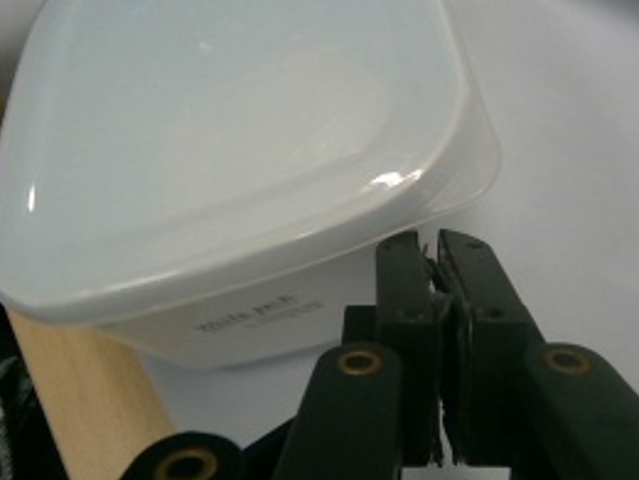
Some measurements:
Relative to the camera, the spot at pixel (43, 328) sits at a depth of 22.2cm.
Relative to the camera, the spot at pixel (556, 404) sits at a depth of 5.9cm.
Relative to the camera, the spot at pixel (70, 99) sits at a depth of 14.4cm.
